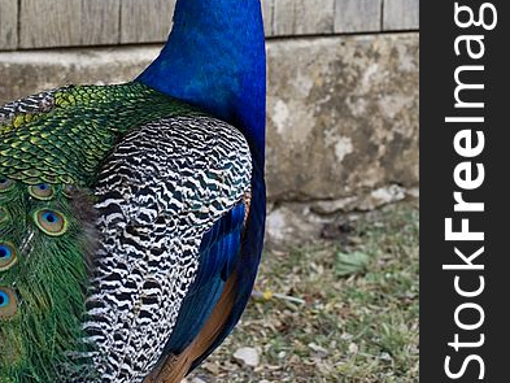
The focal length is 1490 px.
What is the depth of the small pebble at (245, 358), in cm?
408.6
